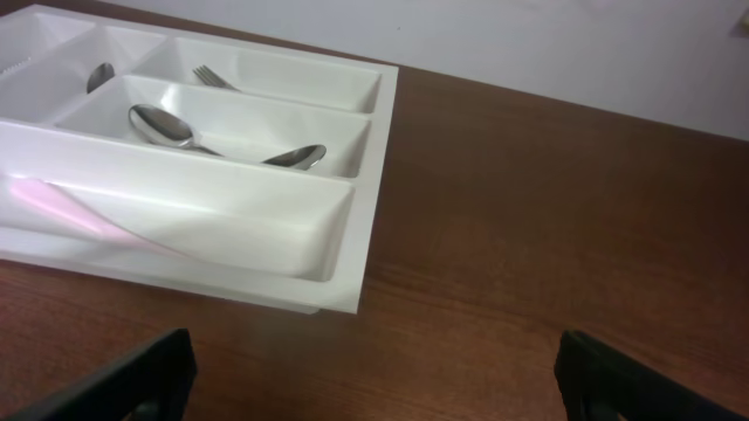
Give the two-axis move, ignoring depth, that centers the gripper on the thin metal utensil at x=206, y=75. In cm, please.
19.9 centimeters left, then 3.0 centimeters up
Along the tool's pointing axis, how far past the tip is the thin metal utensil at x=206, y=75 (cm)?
40.2 centimeters
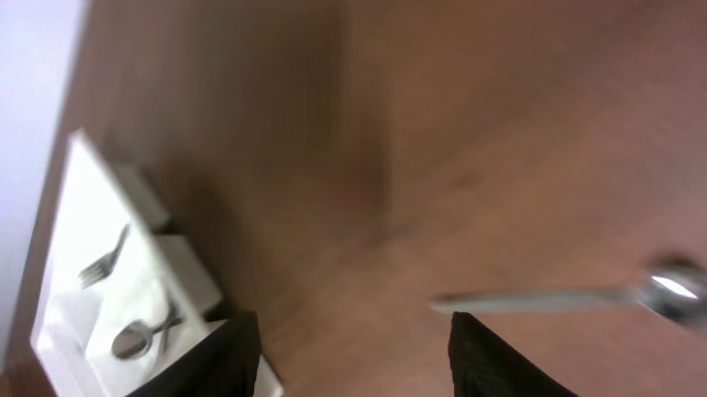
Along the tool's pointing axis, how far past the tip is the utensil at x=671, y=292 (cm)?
5.8 centimeters
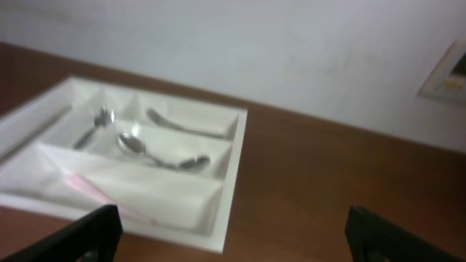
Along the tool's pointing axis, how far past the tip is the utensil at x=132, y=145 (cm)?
33.3 centimeters
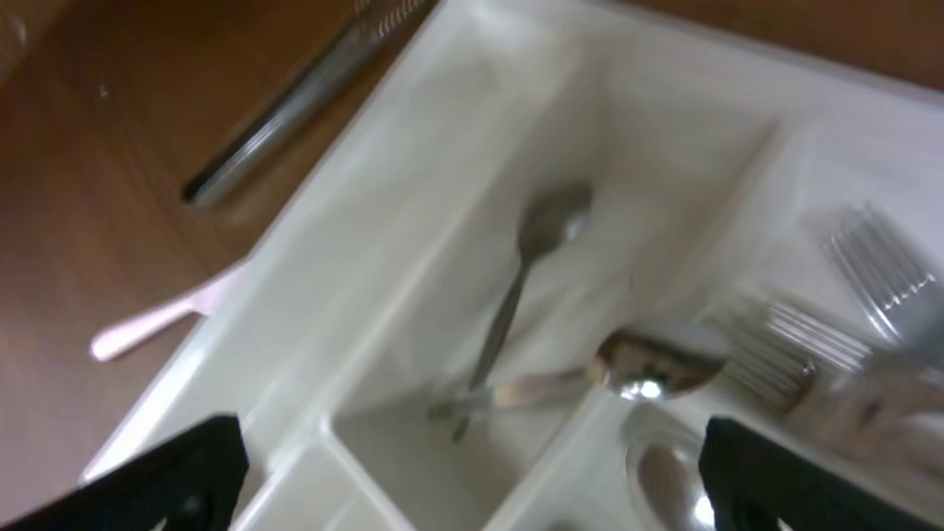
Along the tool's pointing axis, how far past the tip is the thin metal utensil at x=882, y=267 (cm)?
8.9 centimeters
